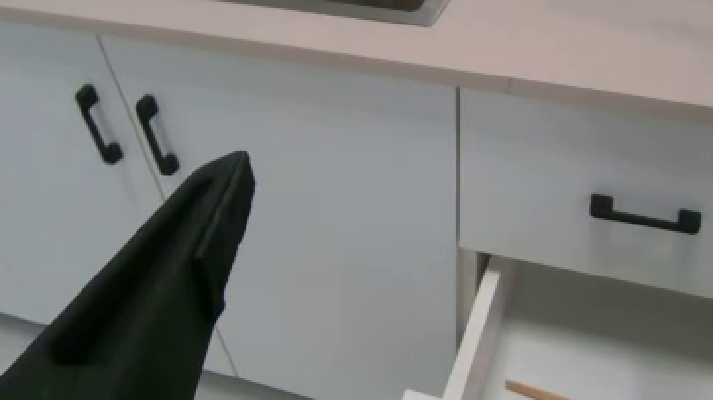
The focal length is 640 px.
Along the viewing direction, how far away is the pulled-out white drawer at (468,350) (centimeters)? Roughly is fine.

around 65 cm

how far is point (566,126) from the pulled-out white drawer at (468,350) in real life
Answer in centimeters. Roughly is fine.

around 25 cm

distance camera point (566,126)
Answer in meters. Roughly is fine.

around 0.55 m

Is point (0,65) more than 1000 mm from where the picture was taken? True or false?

false

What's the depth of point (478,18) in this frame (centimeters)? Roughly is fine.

around 61 cm

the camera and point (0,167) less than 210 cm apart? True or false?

true

